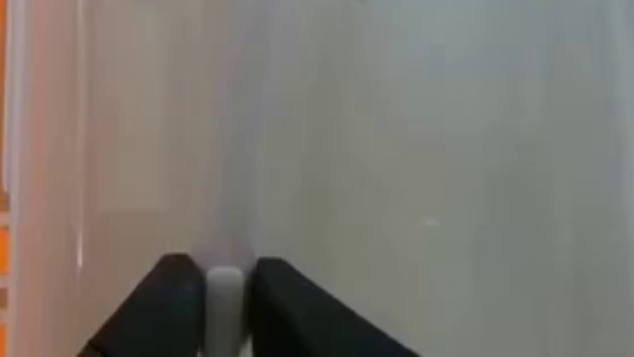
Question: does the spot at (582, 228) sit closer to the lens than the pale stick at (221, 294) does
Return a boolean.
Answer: false

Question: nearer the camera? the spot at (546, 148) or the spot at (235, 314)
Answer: spot at (235, 314)

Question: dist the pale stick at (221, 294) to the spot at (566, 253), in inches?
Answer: 3.3

